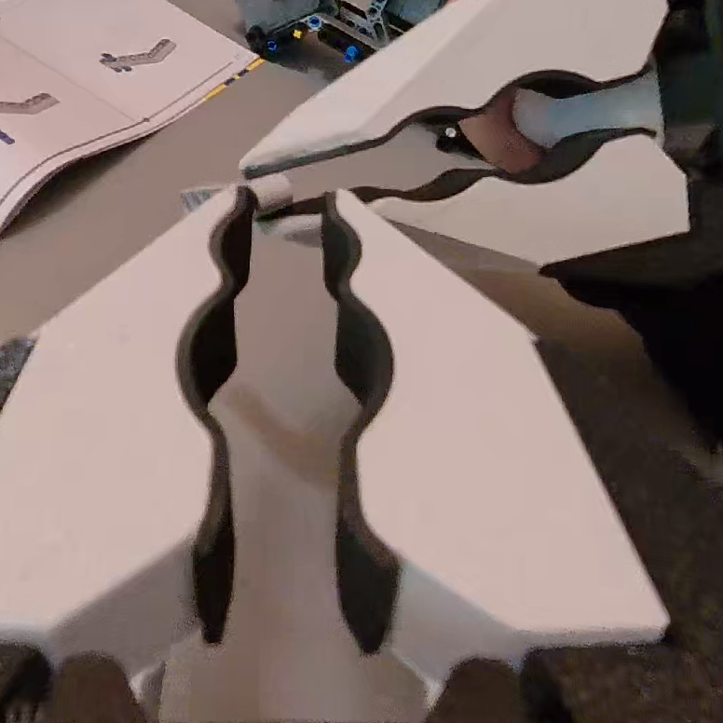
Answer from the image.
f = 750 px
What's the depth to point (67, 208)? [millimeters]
approx. 273 millimeters
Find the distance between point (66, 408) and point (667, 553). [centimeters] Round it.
approx. 6 centimeters
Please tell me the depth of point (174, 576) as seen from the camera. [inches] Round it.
approx. 3 inches
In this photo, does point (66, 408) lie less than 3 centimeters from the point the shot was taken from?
nope
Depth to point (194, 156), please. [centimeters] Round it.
approx. 32 centimeters
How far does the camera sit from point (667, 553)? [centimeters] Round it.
approx. 8 centimeters
